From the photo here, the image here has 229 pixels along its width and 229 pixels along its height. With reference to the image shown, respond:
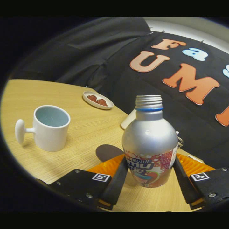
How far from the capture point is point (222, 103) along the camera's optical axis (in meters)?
0.479

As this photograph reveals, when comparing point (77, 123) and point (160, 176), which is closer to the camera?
point (160, 176)

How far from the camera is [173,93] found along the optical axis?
71.3cm

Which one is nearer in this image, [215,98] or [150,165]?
[150,165]

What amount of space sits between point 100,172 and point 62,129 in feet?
0.400

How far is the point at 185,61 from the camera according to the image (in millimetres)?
622

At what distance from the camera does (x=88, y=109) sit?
1.621 feet

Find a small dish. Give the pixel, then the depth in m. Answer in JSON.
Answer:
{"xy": [98, 99], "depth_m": 0.615}

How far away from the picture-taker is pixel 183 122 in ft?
2.246

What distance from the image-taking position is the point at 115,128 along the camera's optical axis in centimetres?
46.6

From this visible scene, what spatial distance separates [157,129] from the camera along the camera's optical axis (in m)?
0.090

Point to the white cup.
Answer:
(51, 126)

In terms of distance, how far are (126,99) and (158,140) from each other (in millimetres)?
899

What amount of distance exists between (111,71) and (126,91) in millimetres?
301

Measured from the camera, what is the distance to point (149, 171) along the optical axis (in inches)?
3.68

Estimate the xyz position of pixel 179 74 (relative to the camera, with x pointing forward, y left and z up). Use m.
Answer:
(0.667, -0.499, 0.390)

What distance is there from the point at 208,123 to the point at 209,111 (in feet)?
0.379

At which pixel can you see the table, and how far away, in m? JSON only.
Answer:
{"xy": [84, 126], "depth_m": 0.350}

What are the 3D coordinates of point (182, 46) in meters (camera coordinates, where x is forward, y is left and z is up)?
(0.608, -0.543, 0.763)

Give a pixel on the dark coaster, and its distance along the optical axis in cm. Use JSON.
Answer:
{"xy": [106, 152], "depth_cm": 28.9}

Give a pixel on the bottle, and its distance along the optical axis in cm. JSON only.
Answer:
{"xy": [149, 140], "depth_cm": 8.6}

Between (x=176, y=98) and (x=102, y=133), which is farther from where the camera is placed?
(x=176, y=98)
